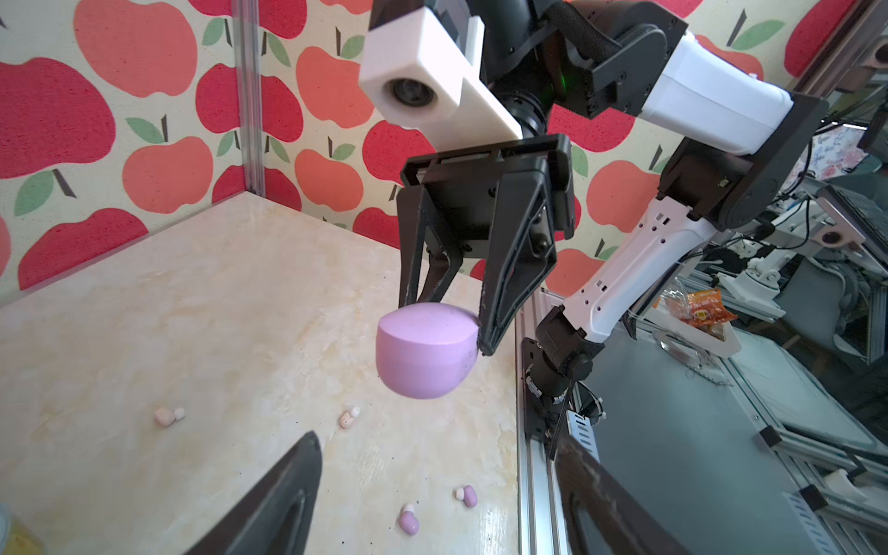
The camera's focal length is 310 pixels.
Q1. Side offset from my fingertips to the purple charging case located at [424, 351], in inches? Use signs: + is left.
A1. 0.2

Q2. What's the forward offset of the purple charging case from the fingertips along the tool axis, in inches?
A2. 1.1

